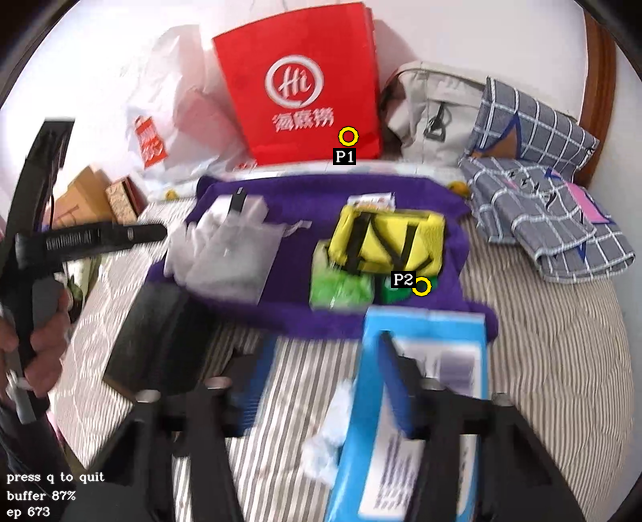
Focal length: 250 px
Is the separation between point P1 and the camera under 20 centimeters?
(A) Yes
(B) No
B
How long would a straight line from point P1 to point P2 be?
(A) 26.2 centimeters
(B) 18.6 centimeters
A
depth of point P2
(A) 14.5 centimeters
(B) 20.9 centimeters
B
